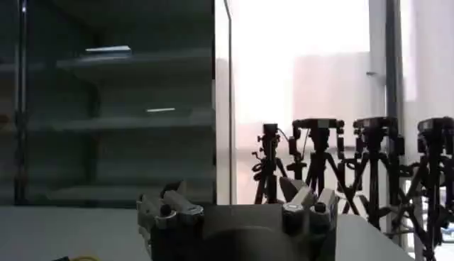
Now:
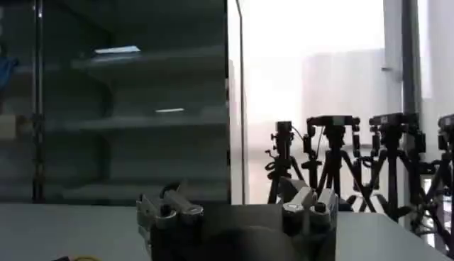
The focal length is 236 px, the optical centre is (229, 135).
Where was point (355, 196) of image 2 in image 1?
[339, 197]
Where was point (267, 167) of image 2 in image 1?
[254, 169]
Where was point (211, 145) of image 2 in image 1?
[199, 146]
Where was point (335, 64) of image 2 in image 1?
[321, 68]
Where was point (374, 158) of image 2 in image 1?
[358, 160]
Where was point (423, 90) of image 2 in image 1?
[404, 94]
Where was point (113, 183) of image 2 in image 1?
[100, 184]
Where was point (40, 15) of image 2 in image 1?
[23, 10]
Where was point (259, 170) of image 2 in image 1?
[246, 171]
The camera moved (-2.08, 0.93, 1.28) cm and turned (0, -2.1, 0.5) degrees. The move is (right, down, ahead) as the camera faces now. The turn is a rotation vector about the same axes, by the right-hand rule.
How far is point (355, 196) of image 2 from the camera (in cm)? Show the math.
Same point in image 1: (339, 197)
Lens distortion: small
With the camera's turn undone = (339, 197) rotated by (0, 2.1, -0.5) degrees = (350, 197)
Shift in x = 350 - 355 = -5 px, too small to triangulate
Depth by eye: about 122.1 cm
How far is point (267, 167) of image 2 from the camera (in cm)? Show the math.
Same point in image 1: (254, 169)
Lens distortion: small
With the camera's turn undone = (254, 169) rotated by (0, 2.1, -0.5) degrees = (263, 169)
Shift in x = 263 - 267 = -4 px, too small to triangulate
Depth by eye: about 132.6 cm
